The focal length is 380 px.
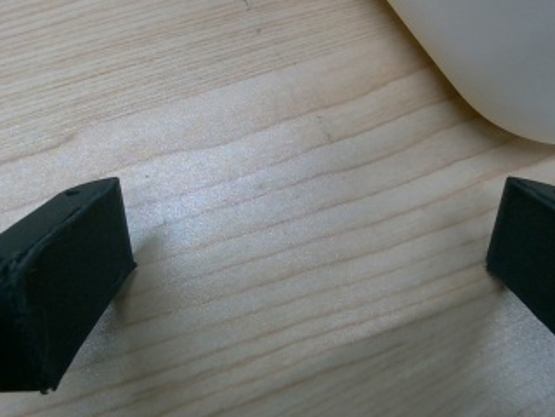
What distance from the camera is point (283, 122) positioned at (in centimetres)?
11.2

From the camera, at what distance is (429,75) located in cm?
11.8

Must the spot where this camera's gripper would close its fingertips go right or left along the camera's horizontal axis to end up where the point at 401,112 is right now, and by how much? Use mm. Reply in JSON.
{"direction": "right", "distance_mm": 30}

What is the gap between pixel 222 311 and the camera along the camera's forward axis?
9.2 cm

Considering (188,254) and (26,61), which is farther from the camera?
(26,61)

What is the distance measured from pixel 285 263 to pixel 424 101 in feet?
0.217

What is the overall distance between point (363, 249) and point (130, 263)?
0.058 m

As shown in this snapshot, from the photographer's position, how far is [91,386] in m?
0.086

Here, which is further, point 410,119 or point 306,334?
point 410,119

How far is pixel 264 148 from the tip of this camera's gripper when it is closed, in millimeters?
17

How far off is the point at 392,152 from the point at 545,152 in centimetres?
4.5

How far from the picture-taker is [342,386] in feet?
0.278

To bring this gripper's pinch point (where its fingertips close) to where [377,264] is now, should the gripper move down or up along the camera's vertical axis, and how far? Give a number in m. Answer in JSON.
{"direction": "down", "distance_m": 0.019}

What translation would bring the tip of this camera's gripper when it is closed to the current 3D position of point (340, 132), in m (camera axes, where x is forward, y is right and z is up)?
(0.003, 0.011, 0.018)

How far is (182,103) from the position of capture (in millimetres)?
115

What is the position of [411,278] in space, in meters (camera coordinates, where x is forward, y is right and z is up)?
(0.094, 0.034, -0.018)

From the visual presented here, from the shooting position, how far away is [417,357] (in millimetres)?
87

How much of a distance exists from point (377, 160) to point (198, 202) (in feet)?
0.169

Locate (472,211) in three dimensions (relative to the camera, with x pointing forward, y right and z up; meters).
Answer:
(0.101, 0.053, -0.001)

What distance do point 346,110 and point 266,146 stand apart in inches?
1.07

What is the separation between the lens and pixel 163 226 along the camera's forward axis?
100 mm

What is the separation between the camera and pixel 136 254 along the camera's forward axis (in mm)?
97

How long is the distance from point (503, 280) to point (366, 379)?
0.041 meters

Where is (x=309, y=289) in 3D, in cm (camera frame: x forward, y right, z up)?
(9.4, 0.8, -2.0)

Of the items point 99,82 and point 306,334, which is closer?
point 306,334
